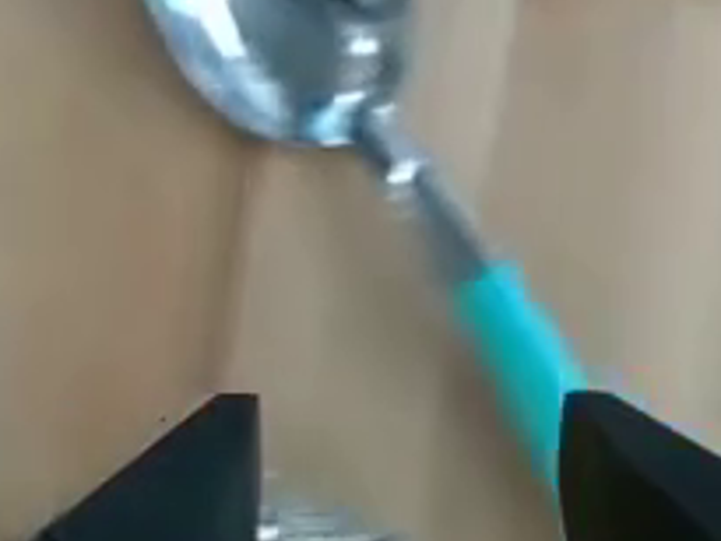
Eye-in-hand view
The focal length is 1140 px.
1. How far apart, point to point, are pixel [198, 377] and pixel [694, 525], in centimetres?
10.5 cm
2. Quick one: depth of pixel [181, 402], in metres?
0.172 m
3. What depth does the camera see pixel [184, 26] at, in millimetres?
167 mm
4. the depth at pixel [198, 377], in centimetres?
17.3 cm
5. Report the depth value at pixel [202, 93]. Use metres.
0.177 m
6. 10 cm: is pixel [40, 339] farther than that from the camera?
yes
